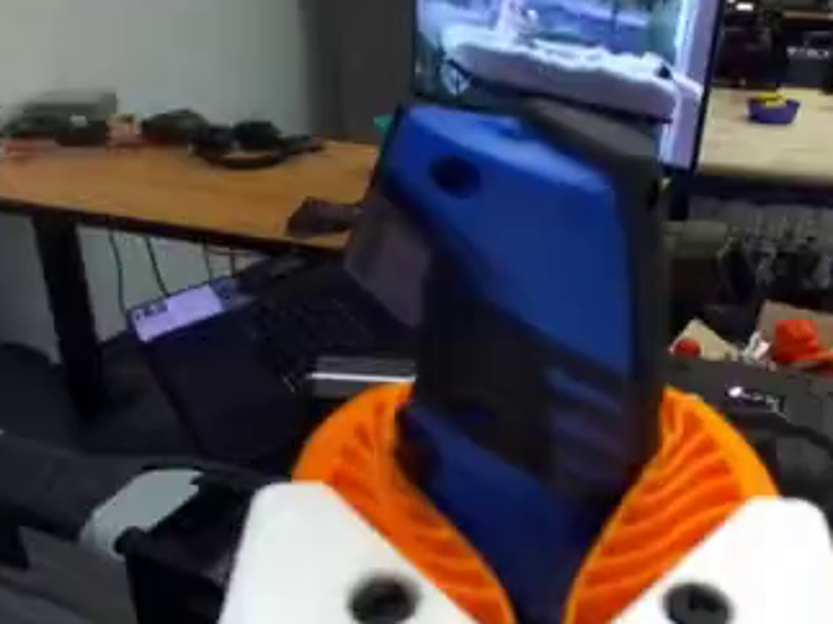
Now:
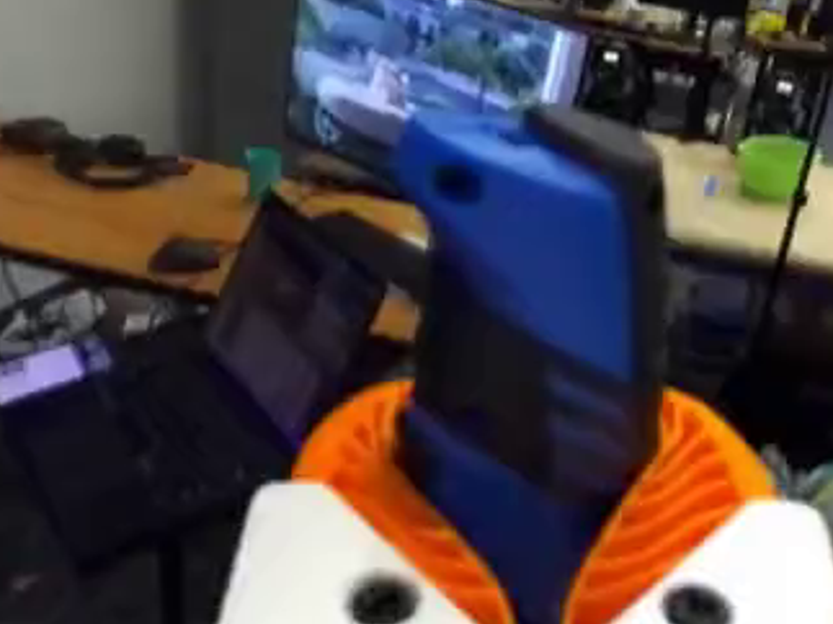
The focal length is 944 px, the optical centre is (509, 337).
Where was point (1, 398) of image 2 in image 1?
[145, 335]
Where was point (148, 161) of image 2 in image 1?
[282, 142]
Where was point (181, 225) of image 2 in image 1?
[315, 193]
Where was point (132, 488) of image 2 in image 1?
[275, 407]
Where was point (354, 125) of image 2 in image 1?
[481, 71]
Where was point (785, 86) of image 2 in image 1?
out of view
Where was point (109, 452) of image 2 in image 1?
[251, 376]
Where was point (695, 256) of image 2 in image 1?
out of view
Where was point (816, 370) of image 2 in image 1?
out of view
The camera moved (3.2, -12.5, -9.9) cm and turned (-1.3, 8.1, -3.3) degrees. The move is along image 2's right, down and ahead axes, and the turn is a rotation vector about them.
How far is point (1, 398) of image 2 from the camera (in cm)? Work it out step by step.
Match in image 1: (145, 335)
Lens distortion: small
Without the rotation = (145, 335) rotated by (1.3, -8.1, 3.3) degrees = (-17, 286)
Shift in y = 286 − 398 = -112 px
Pixels from centre = 286 − 337 = -51 px
Depth = (focal length × move down − pixels from centre × move ahead) / shift = (944 × (-12.5) − (-51) × (-9.9)) / (-112) = (-11800 − 504.9) / (-112) = -12304.9 / (-112) = 109.9 cm
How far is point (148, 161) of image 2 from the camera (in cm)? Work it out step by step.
Match in image 1: (282, 142)
Lens distortion: small
Without the rotation = (282, 142) rotated by (1.3, -8.1, 3.3) degrees = (146, 93)
Shift in y = 93 − 161 = -68 px
Pixels from centre = 93 − 337 = -244 px
Depth = (focal length × move down − pixels from centre × move ahead) / shift = (944 × (-12.5) − (-244) × (-9.9)) / (-68) = (-11800 − 2415.6) / (-68) = -14215.6 / (-68) = 209.1 cm
